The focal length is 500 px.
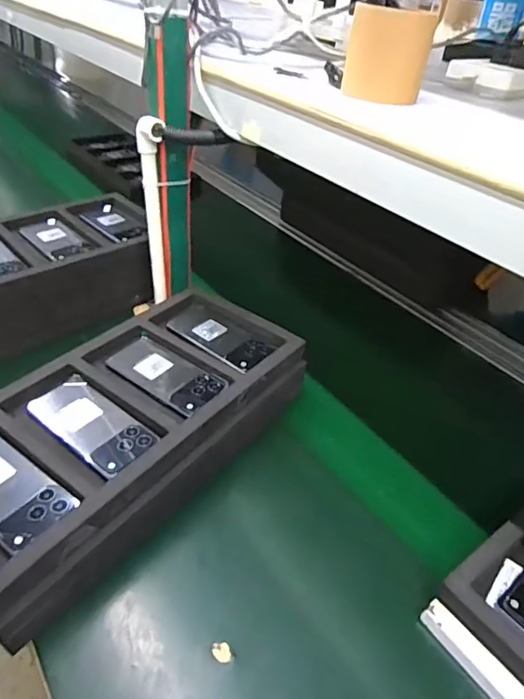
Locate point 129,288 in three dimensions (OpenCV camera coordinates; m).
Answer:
(-0.217, -0.100, 0.818)

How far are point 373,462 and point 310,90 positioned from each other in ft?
1.414

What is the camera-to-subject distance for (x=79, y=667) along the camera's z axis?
470 mm

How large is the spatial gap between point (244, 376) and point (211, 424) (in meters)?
0.082

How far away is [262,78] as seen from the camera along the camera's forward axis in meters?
0.560

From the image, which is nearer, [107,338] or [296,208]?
[107,338]

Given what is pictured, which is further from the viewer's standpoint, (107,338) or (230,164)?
(230,164)

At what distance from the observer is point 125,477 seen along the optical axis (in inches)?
19.33

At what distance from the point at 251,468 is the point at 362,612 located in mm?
197

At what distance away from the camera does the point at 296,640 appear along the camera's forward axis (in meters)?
0.525

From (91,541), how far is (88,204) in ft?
2.100

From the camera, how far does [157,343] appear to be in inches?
26.01

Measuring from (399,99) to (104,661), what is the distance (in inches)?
25.03

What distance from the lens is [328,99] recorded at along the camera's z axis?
0.521m

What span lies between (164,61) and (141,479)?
484 millimetres

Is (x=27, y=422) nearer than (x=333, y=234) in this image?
Yes

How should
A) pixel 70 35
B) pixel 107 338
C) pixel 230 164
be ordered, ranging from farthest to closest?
1. pixel 230 164
2. pixel 70 35
3. pixel 107 338

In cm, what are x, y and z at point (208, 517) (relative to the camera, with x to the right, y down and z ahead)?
(-6.3, 19.6, 57.4)

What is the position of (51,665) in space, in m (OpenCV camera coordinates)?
(-0.198, 0.296, 0.456)

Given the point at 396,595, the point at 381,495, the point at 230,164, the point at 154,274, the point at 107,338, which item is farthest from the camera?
the point at 230,164

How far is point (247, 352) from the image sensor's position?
65.5 centimetres

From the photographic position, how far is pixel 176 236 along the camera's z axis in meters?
0.729

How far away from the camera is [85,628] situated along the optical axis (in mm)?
482
